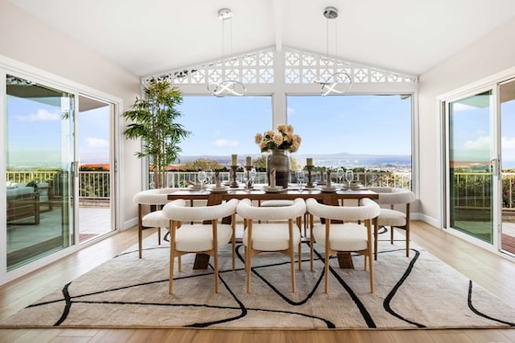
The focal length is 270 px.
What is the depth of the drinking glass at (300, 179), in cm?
326.6
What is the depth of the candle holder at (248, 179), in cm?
311.6
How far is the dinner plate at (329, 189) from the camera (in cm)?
282.8
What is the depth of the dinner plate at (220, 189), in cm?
281.2
